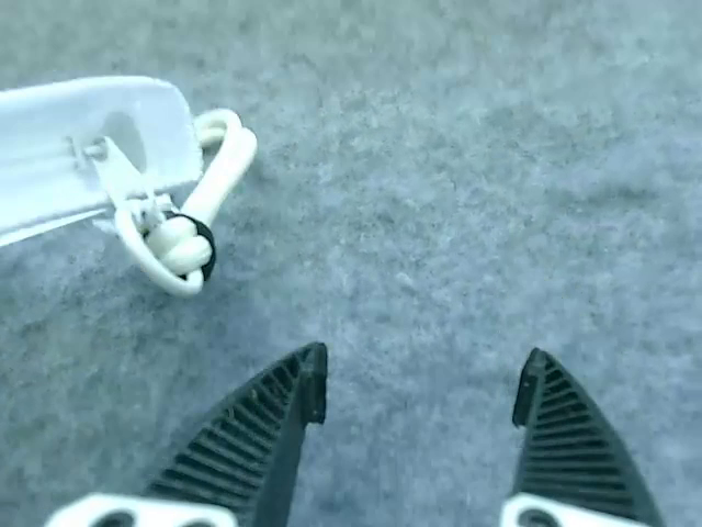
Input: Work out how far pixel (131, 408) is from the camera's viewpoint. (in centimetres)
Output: 16.6 cm
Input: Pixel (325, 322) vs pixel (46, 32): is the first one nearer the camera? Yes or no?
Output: Yes
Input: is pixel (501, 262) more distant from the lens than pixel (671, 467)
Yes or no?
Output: Yes
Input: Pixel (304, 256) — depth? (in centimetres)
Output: 17.6 cm
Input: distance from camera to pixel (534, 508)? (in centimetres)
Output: 7.4 cm
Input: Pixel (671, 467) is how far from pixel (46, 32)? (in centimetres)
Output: 32.4 cm
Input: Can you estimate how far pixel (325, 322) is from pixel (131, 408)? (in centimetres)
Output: 7.1 cm
